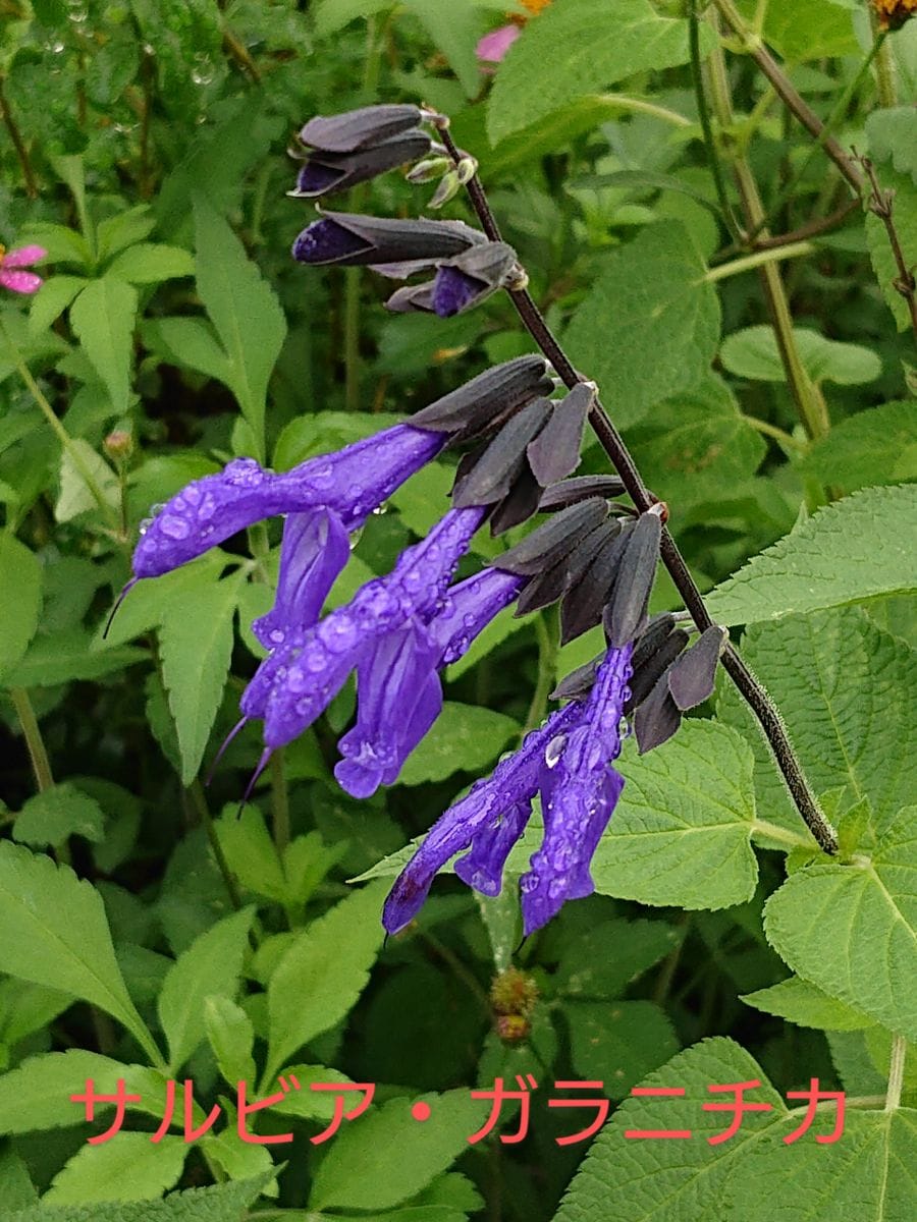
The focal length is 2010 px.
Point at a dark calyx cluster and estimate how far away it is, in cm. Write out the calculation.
Position in the image: (385, 236)
Endpoints: (307, 123), (476, 304)
Size in the image = sqrt((476 - 307)**2 + (304 - 123)**2) = 248 px
True size ~ 2.7 cm
Distance from the camera = focal length * true size / size in the image = 2010 * 2.7 / 248 = 21.9 cm
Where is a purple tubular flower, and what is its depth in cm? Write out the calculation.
Position in the image: (280, 495)
Endpoints: (139, 542), (444, 441)
Size in the image = sqrt((444 - 139)**2 + (542 - 441)**2) = 321 px
True size ~ 3.7 cm
Distance from the camera = focal length * true size / size in the image = 2010 * 3.7 / 321 = 23.2 cm
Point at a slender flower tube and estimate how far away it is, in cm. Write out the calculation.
Position in the image: (509, 800)
Endpoints: (392, 933), (630, 644)
Size in the image = sqrt((630 - 392)**2 + (933 - 644)**2) = 374 px
True size ~ 4.4 cm
Distance from the camera = focal length * true size / size in the image = 2010 * 4.4 / 374 = 23.6 cm
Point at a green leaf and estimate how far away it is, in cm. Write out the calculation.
Position in the image: (238, 311)
Endpoints: (202, 196), (263, 442)
Size in the image = sqrt((263 - 202)**2 + (442 - 196)**2) = 253 px
True size ~ 4.5 cm
Distance from the camera = focal length * true size / size in the image = 2010 * 4.5 / 253 = 35.8 cm
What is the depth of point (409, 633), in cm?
22.4
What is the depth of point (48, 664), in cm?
35.2
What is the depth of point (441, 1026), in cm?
39.4
